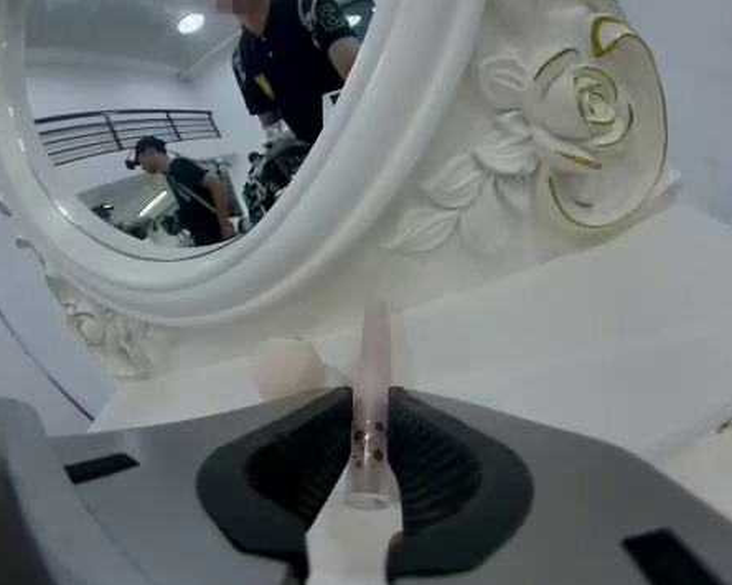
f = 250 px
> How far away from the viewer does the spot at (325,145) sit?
11.4 cm.
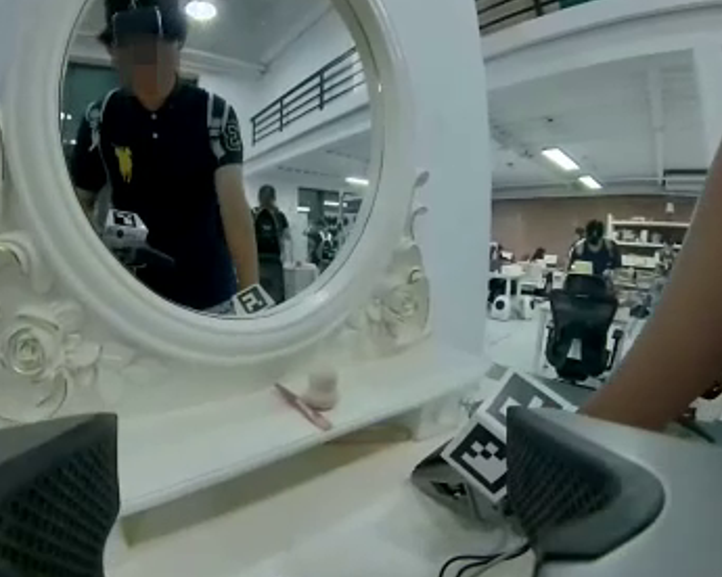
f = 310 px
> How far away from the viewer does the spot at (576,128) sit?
330.0 cm.
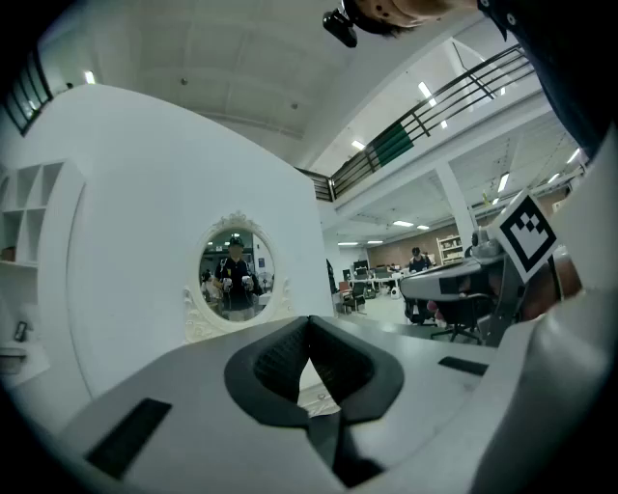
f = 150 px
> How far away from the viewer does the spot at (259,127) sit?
369.6 cm.
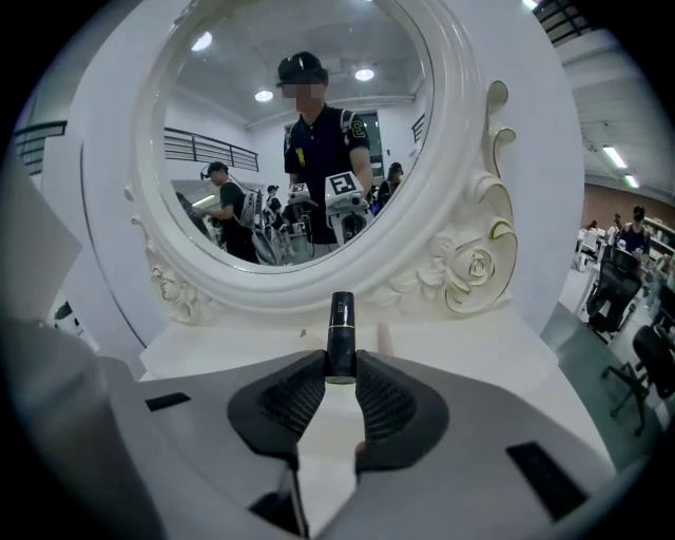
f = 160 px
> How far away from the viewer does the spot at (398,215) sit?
15.9 cm.
